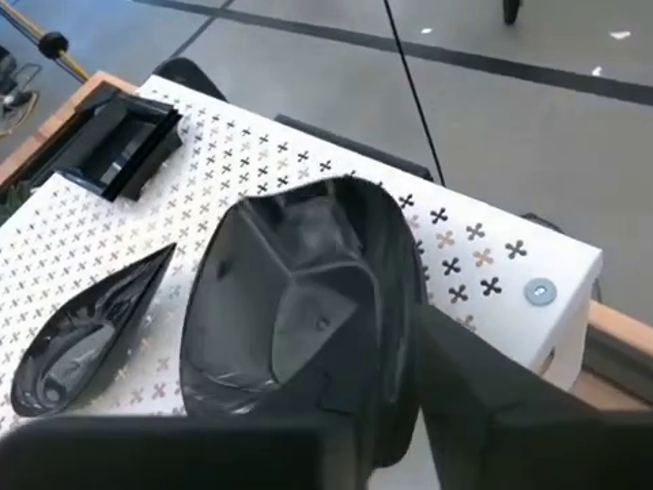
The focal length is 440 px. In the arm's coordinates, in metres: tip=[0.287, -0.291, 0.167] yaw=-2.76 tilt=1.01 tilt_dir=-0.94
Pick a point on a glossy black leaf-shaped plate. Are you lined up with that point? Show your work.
Glossy black leaf-shaped plate: at (75, 355)
Spot straight below the gripper: (437, 376)
Offset right in the picture ≈ -0.159 m
Offset up in the picture ≈ 0.024 m
Picture right, in the arm's axes = (cos(yaw), sin(yaw)) = (cos(-2.76), sin(-2.76)) = (-0.928, -0.372)
Picture up, in the arm's axes = (-sin(yaw), cos(yaw)) = (0.372, -0.928)
Move = offset right * picture right + offset up * picture up = -0.159 * (-0.928, -0.372) + 0.024 * (0.372, -0.928) = (0.156, 0.037) m
Goal = tip + move = (0.287, -0.291) + (0.156, 0.037) = (0.443, -0.254) m
Distance to move = sqrt(0.156^2 + 0.037^2) = 0.160 m
Lined up (within 0.02 m)? 0.160 >= 0.02, so no
